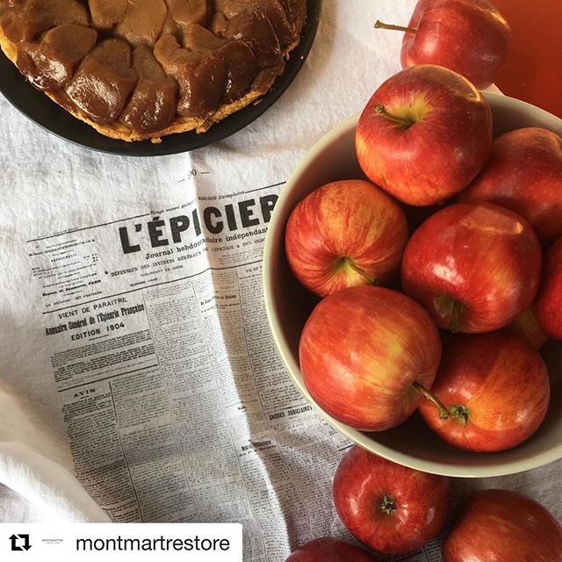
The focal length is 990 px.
Operator: The length of the apple stem at pixel [394, 27] is what?
Robot: 26 millimetres
Operator: How wide is the apple stem at pixel [394, 27], so I know how far to open the claw?
Robot: 3 millimetres
Operator: Jaw opening for the red apple at pixel [369, 356]?
Robot: 71 millimetres
Operator: how far away is the apple stem at pixel [394, 27] from the camera in this shot
Robot: 610 millimetres
Operator: What's the 3D distance the red apple at pixel [369, 356] to the apple stem at pixel [394, 27]?
Robot: 232 millimetres
